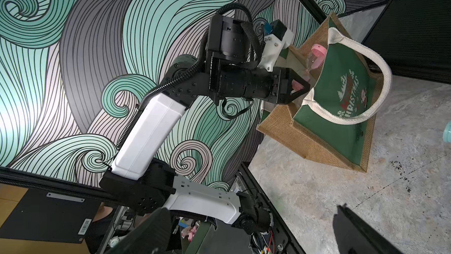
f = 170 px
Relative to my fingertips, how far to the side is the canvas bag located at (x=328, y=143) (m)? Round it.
Right by 0.16m.
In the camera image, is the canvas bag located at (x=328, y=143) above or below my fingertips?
Above.
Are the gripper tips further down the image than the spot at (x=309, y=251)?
No.
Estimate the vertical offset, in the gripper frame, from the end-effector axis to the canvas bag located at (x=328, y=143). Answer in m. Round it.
Down by 0.11m.
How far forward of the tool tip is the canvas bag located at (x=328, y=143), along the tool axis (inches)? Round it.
9in.
